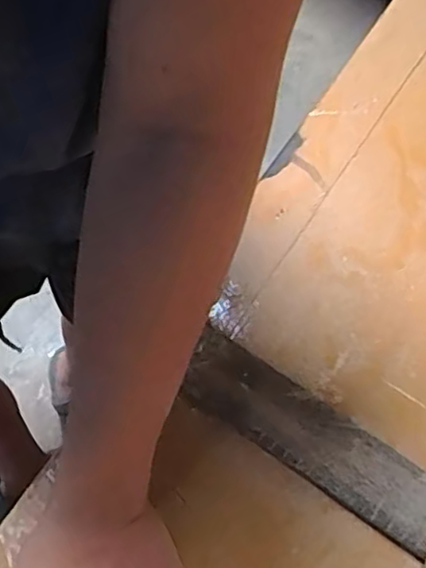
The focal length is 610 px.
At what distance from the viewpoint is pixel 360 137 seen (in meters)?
0.52

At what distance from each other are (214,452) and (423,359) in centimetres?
16.7

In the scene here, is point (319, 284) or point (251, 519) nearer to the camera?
point (251, 519)

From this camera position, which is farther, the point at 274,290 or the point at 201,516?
the point at 274,290

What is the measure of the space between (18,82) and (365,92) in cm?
35.8

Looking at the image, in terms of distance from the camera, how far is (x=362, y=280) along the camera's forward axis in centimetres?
47.0

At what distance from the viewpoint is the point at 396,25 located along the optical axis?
0.57 m

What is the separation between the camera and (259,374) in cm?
41.7

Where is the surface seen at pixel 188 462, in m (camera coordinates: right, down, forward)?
(-0.016, 0.121, 0.410)

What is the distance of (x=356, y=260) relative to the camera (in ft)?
1.56

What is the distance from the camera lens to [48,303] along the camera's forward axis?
1.24 m

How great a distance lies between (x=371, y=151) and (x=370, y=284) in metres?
0.12

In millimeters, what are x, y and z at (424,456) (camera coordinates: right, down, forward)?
(147, 120, 422)

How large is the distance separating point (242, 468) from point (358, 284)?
6.52 inches

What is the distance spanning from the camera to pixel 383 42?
562 mm

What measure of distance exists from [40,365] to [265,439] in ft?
2.95

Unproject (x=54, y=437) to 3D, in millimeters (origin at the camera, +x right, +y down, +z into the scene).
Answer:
(-301, 292, 1157)

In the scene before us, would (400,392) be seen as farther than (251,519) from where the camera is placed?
Yes

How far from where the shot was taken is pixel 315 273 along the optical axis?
0.47 metres

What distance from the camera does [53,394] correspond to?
3.795 feet

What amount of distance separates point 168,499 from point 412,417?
182 millimetres
